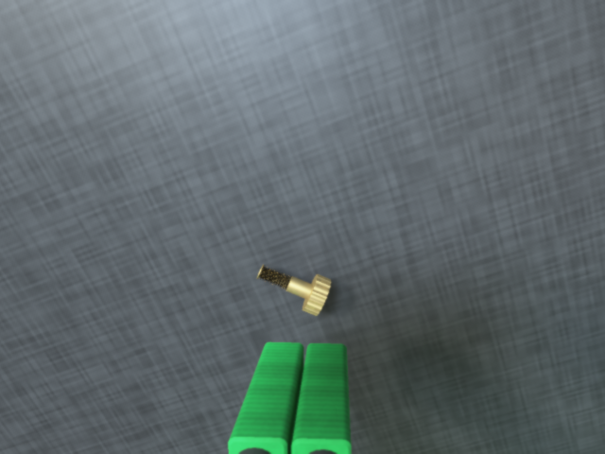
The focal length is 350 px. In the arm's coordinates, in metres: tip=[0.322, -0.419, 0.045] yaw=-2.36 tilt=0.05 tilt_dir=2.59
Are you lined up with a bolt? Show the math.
Bolt: at (301, 288)
Going straight down, the gripper lands at: (313, 310)
Offset right in the image ≈ -0.005 m
Offset up in the image ≈ 0.006 m
Image right, in the arm's axes = (cos(yaw), sin(yaw)) = (cos(-2.36), sin(-2.36)) = (-0.710, -0.704)
Image up, in the arm's axes = (-sin(yaw), cos(yaw)) = (0.704, -0.710)
Move = offset right * image right + offset up * image up = -0.005 * (-0.710, -0.704) + 0.006 * (0.704, -0.710) = (0.008, -0.001) m
New position = tip + move = (0.322, -0.419) + (0.008, -0.001) = (0.330, -0.420) m
Length of the move = sqrt(0.008^2 + (-0.001)^2) = 0.008 m
Lined up (within 0.02 m)? 0.008 < 0.02, so yes
